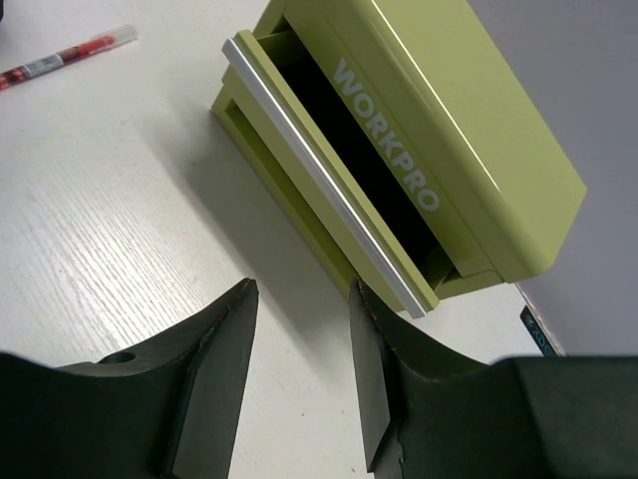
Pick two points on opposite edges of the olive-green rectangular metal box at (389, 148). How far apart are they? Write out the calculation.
Actual size ≈ 24.0 cm
Endpoints: (290, 217), (508, 66)
Apparent size = √((508 − 290)² + (217 − 66)²) = 265 px
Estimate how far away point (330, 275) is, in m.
0.421
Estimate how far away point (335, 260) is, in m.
0.407
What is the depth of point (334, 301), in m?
0.414
